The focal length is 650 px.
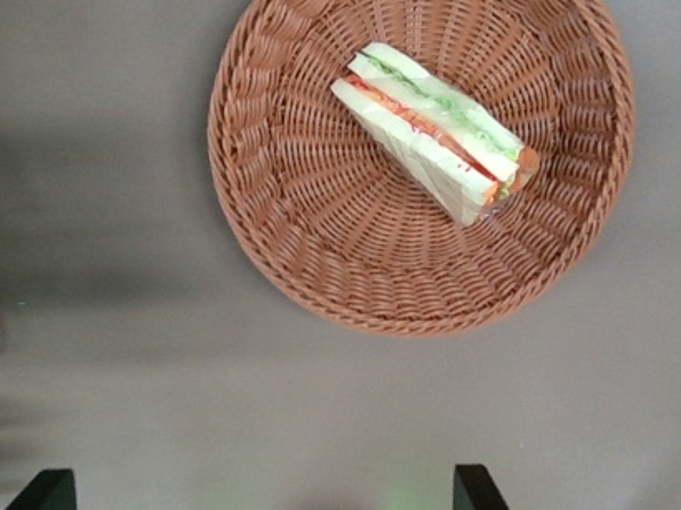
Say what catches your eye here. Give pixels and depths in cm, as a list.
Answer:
- basket (293, 238): 49.8 cm
- sandwich (437, 156): 39.4 cm

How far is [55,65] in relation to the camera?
0.467m

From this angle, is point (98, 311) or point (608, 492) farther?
point (608, 492)

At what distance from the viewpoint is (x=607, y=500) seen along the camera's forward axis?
2.121 feet

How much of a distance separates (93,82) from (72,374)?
0.257 metres

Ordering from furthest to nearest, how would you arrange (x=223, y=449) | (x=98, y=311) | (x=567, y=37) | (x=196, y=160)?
(x=223, y=449)
(x=98, y=311)
(x=196, y=160)
(x=567, y=37)

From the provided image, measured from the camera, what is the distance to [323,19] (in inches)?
17.75

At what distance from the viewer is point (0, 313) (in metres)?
0.543

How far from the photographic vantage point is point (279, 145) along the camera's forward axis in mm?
485

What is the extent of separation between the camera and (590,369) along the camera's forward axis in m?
0.586

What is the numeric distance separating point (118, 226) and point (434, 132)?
0.878 ft

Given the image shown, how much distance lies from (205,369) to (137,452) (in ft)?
0.377

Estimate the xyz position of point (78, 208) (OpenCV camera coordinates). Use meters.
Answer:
(-0.206, -0.037, 0.509)

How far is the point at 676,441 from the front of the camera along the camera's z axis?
62.1cm

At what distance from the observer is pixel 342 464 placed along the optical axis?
61.7 centimetres

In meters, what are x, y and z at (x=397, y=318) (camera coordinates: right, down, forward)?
(0.044, 0.049, 0.497)

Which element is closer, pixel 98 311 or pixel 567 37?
pixel 567 37

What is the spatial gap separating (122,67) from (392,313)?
0.888 feet
